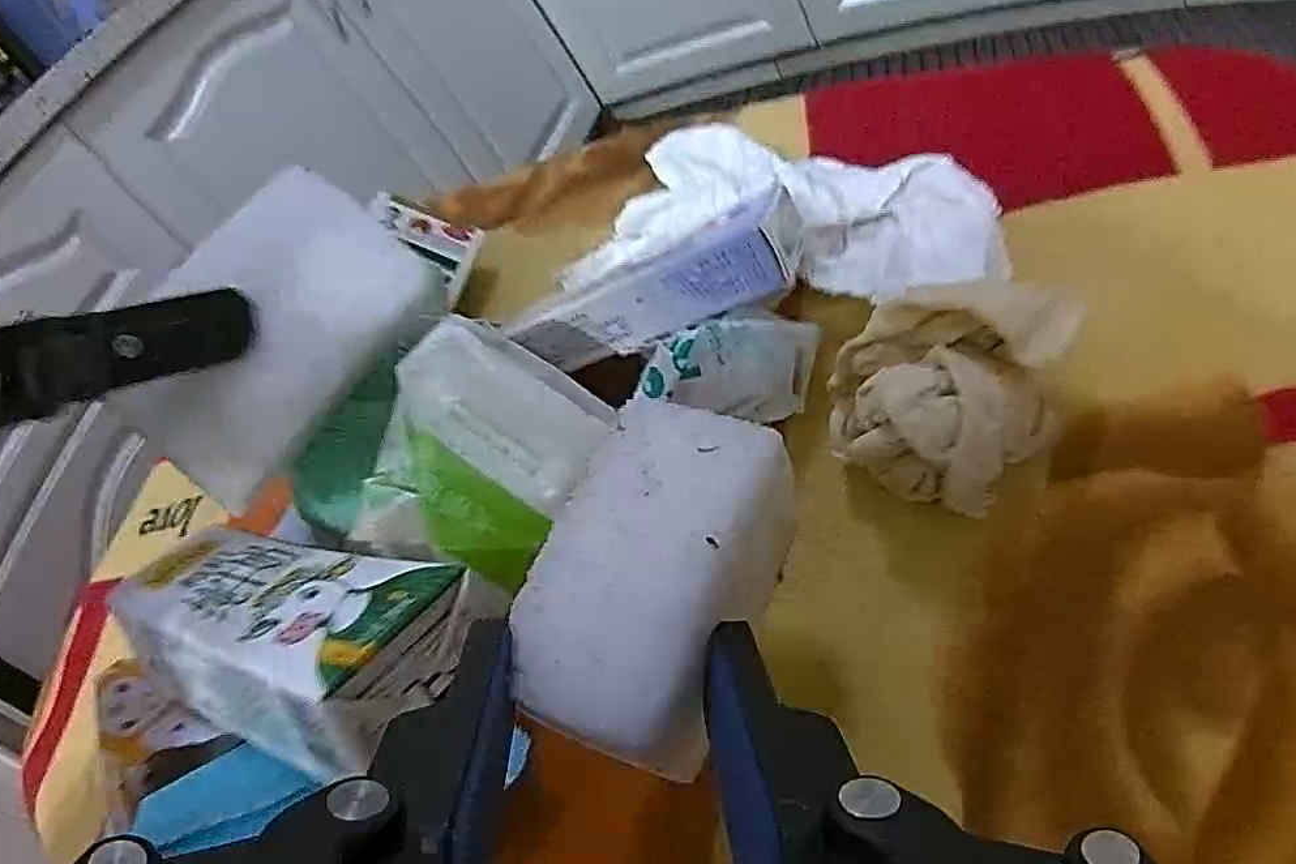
If the photo were cut along a vertical line running between the smaller foam block at (676, 527) and the white tissue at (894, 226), which piece would hold the smaller foam block at (676, 527), the left or right one? Return JSON.
Answer: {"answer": "left"}
After a horizontal flip of the picture, would the smaller foam block at (676, 527) sit further to the right or left than the white tissue? Return JSON.
Answer: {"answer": "right"}
A rangefinder aimed at the smaller foam block at (676, 527) accidentally measured the white tissue instead. Is the resulting reading for the smaller foam block at (676, 527) too low or too high? Return JSON.
Answer: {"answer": "too high"}
Is it true that the smaller foam block at (676, 527) is closer to the camera than the white tissue? Return JSON.
Answer: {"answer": "yes"}
